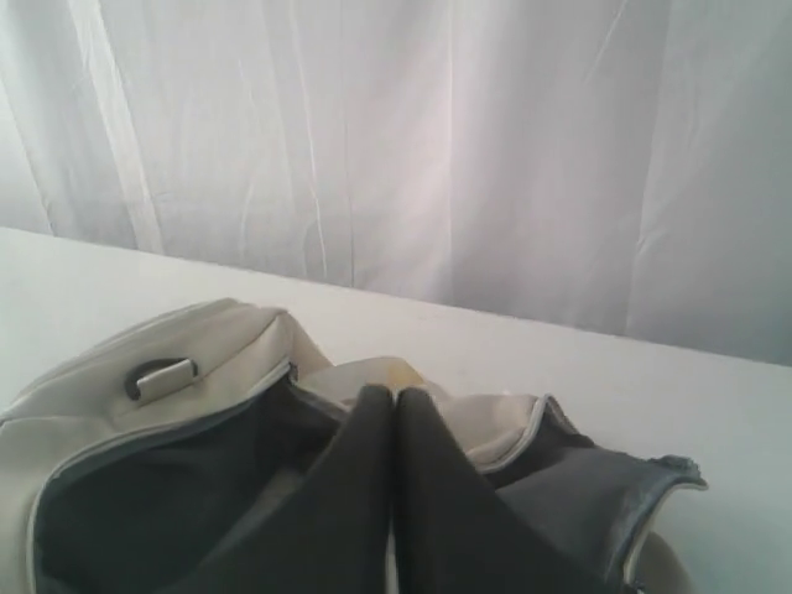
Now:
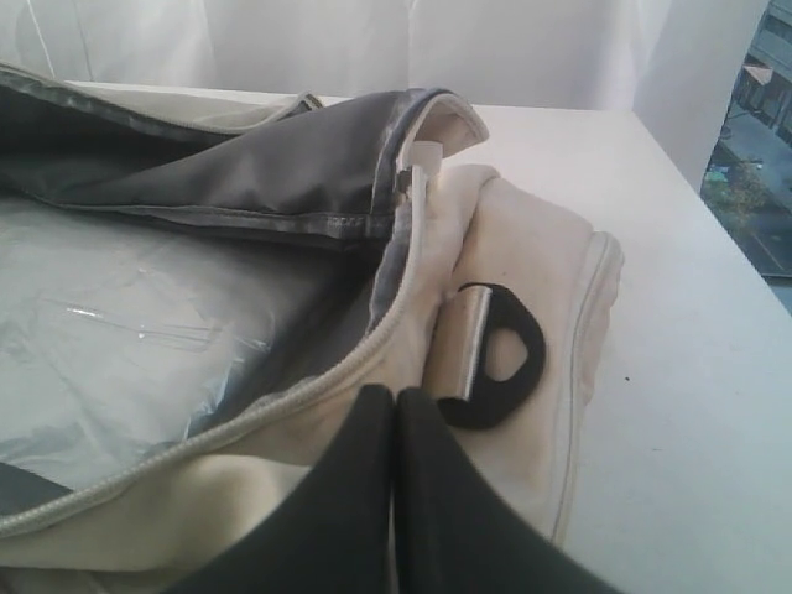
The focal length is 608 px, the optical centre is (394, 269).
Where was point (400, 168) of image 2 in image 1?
[626, 580]
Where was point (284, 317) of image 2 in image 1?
out of view
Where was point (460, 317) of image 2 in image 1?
out of view
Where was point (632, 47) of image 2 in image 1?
out of view
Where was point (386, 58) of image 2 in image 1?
[607, 294]
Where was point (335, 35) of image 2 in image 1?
[561, 270]
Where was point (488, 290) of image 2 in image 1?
out of view
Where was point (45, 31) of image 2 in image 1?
[325, 239]
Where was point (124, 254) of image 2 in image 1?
hidden
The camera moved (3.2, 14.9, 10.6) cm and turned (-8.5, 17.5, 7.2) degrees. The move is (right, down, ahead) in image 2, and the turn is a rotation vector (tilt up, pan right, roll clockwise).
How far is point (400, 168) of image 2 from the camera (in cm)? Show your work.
Match in image 1: (626, 580)
Lens distortion: small
Without the rotation = (626, 580) rotated by (8.5, -17.5, -7.2) degrees = (450, 440)
Parallax in y = 440 − 168 = 272 px
Pixels from centre = 440 − 269 = 171 px
Depth = (focal length × move down − pixels from centre × move ahead) / parallax = (608 × 14.9 − 171 × 10.6) / 272 = (9059.2 − 1812.6) / 272 = 7246.6 / 272 = 26.6 cm
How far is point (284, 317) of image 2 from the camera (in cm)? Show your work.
Match in image 1: out of view, so can't triangulate
Depth ≈ 28.0 cm
